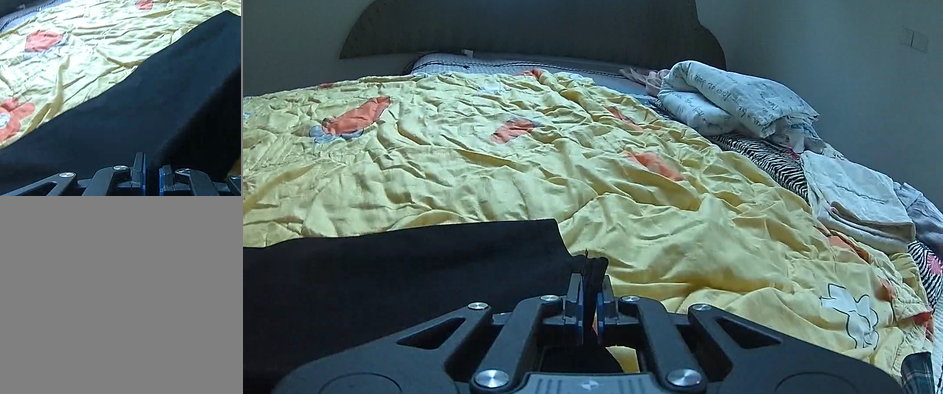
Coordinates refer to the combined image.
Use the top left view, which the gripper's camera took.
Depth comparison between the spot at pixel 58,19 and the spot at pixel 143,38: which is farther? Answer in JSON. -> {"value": "spot at pixel 58,19"}
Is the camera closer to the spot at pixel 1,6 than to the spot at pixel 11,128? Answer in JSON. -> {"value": false}
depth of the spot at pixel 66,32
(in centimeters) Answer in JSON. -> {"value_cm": 53.1}
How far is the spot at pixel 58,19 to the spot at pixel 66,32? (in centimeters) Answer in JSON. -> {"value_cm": 16.2}
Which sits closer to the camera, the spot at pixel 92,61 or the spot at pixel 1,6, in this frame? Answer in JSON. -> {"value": "spot at pixel 92,61"}
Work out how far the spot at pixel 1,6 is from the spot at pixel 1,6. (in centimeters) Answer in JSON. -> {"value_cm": 0.6}
